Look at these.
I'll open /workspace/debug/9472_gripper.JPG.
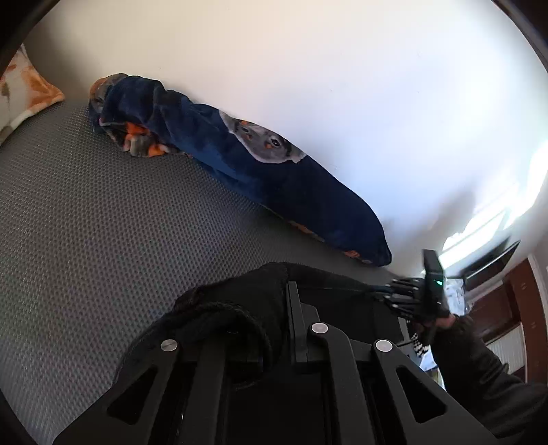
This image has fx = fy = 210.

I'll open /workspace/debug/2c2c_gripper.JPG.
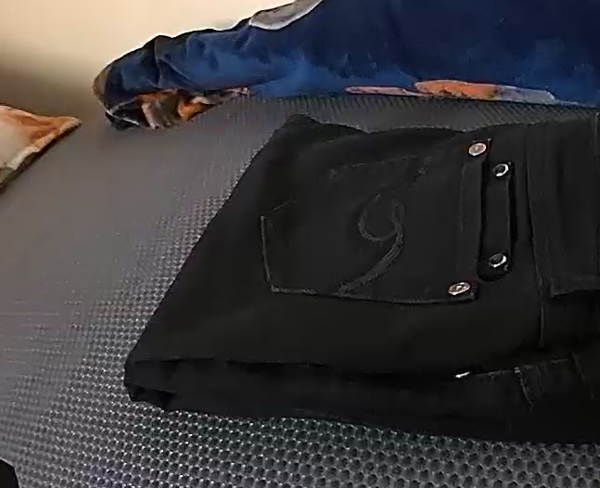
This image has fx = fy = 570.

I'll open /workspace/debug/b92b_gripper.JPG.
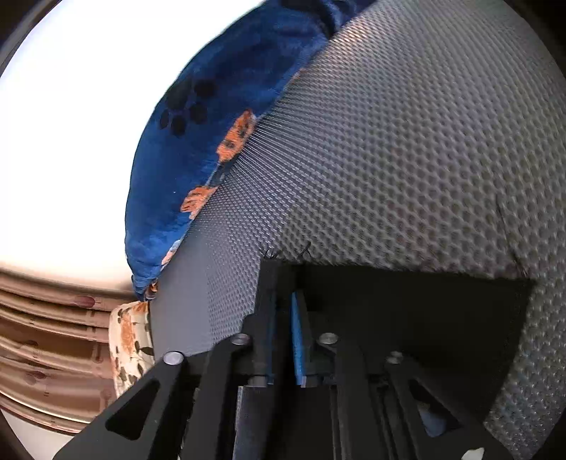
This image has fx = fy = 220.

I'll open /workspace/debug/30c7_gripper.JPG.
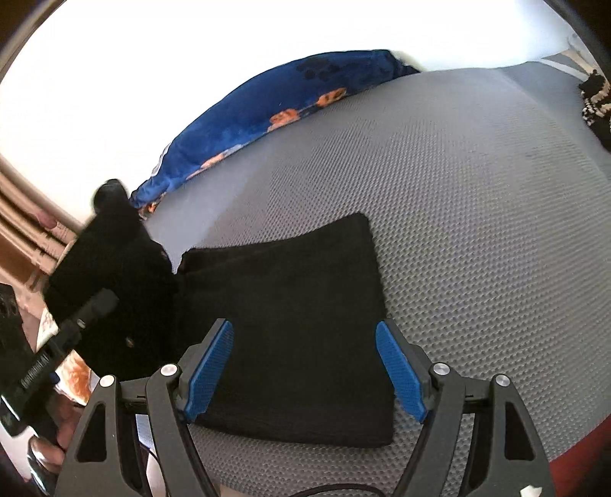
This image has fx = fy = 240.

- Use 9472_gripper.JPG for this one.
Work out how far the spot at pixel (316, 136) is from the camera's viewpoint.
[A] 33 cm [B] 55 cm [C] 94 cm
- A
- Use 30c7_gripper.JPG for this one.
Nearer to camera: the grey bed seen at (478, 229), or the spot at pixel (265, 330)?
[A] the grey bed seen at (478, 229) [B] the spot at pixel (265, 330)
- A
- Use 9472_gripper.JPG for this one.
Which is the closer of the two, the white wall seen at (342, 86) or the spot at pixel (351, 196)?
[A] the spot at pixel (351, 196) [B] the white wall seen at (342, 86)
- B
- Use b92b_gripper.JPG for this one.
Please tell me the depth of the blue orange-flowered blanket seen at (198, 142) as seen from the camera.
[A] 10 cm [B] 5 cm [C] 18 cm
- C
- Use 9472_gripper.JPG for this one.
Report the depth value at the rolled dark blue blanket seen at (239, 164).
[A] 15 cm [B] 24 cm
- B
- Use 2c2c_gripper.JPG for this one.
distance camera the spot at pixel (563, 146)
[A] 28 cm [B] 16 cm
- A
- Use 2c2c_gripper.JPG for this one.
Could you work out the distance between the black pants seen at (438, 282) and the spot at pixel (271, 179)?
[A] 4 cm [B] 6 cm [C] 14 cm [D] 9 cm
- C
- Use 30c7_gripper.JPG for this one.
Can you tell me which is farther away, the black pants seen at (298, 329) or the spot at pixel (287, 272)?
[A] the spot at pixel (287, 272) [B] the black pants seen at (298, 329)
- A
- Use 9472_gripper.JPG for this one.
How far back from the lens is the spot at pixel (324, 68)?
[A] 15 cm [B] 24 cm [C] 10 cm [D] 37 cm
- B
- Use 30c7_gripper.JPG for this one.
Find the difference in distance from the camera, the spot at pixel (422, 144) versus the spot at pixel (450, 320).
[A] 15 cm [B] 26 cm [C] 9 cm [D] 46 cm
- C
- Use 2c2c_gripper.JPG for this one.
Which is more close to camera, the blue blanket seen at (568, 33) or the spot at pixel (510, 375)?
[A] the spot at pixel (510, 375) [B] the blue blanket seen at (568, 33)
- A
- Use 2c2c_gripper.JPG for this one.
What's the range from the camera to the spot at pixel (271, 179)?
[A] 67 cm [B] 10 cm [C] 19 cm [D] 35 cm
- D
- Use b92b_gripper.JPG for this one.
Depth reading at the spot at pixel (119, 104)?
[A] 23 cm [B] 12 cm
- A
